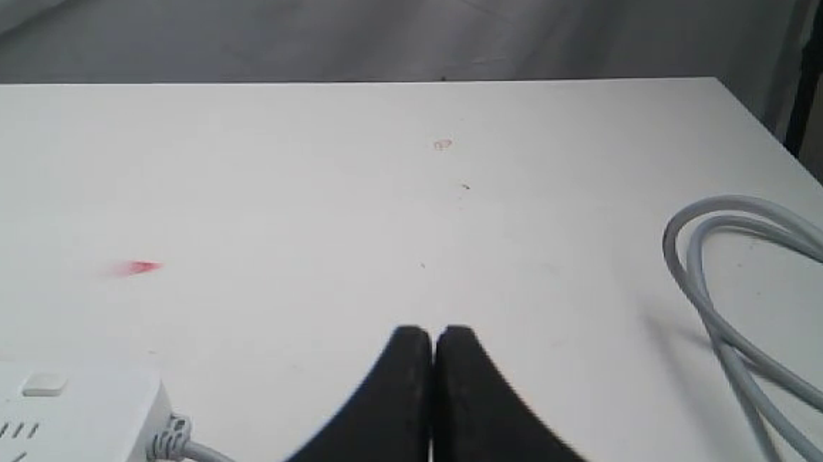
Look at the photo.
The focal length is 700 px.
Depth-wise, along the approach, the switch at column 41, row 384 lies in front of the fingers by 6.7 inches.
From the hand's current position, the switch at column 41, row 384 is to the left.
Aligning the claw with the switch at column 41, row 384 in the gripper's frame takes 6.7 inches to the left and 4.2 inches down.
